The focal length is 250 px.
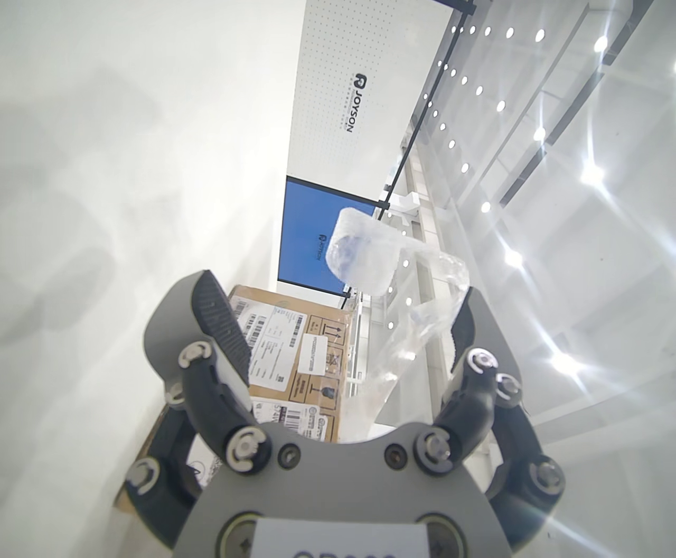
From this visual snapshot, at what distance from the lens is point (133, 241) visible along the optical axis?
0.448 ft

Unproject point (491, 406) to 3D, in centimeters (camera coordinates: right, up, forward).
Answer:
(4.3, -3.8, 7.3)

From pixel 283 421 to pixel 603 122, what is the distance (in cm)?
574.0

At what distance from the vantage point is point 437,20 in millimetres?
1481

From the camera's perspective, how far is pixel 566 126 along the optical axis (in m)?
4.033

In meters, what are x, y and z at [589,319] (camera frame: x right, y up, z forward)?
(3.669, -0.625, 3.604)

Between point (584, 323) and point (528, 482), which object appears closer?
point (528, 482)

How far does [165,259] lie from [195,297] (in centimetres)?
10.3

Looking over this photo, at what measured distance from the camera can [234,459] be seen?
0.199 feet

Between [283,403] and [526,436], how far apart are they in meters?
0.215

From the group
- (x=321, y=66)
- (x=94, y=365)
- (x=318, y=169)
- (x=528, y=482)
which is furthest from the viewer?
(x=318, y=169)

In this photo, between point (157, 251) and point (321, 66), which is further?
point (321, 66)

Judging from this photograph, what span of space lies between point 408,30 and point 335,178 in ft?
3.844

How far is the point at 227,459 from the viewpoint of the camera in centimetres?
6.4

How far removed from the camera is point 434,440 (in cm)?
6.4

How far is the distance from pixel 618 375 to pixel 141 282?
16.672 ft

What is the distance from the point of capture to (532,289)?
452.8 cm

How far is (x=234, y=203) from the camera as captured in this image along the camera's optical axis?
25.8 cm

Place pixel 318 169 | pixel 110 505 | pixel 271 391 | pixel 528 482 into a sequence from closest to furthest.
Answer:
pixel 528 482 → pixel 110 505 → pixel 271 391 → pixel 318 169

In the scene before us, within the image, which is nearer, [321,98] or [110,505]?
[110,505]

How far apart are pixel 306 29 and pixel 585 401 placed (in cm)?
556.2

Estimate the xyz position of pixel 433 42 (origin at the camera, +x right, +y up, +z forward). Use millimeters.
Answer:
(572, 1561, 1569)

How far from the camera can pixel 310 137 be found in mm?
2130
